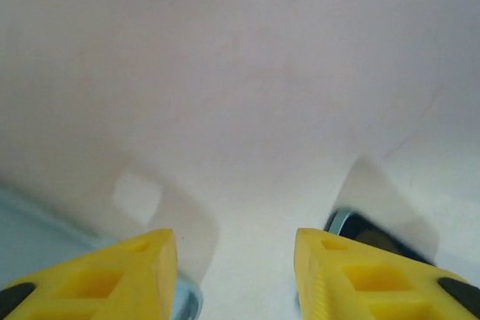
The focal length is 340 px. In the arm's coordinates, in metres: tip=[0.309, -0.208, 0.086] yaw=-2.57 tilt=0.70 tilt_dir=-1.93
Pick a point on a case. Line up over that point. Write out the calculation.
Case: pixel (3, 259)
Where the gripper would land: (146, 191)
Error right in the image ≈ -0.054 m
Error up in the image ≈ -0.015 m
Image right, in the arm's axes = (cos(yaw), sin(yaw)) = (cos(-2.57), sin(-2.57)) = (-0.841, -0.541)
Image up, in the arm's axes = (-sin(yaw), cos(yaw)) = (0.541, -0.841)
Move = error right · image right + error up · image up = -0.054 · (-0.841, -0.541) + (-0.015) · (0.541, -0.841) = (0.037, 0.042) m
New position = tip + move = (0.309, -0.208) + (0.037, 0.042) = (0.346, -0.166) m
Length of the move = √(0.037² + 0.042²) = 0.056 m
Lined up already (within 0.02 m)? 0.056 ≥ 0.02, so no
